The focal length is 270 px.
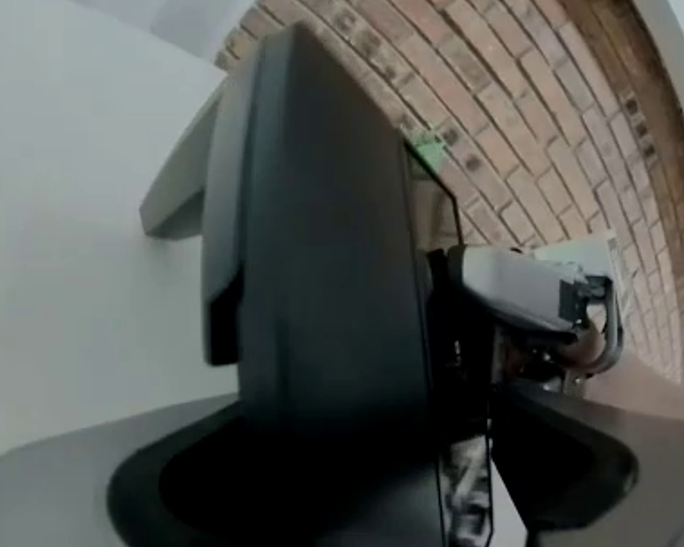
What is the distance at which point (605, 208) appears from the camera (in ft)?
1.600

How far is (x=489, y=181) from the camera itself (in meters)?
0.532

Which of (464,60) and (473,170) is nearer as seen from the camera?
(464,60)

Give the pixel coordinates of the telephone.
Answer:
(327, 342)

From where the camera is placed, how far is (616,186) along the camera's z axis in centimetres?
45.2

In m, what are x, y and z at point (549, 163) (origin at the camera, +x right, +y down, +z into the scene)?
(0.462, -0.248, 0.476)

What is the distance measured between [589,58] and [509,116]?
23.7cm

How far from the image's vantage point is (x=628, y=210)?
47.0 centimetres

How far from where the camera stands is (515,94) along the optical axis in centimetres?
42.2

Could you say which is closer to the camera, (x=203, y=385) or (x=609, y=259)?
(x=609, y=259)

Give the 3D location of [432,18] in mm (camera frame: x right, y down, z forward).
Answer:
(159, -496, 383)

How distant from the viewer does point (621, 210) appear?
476mm

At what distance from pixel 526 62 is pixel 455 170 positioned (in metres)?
0.280

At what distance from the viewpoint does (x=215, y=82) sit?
23.4cm

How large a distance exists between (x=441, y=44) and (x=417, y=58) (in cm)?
5.6

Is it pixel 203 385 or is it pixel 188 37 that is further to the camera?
pixel 188 37

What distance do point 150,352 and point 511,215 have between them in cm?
69.2

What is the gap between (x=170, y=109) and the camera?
18.8 centimetres
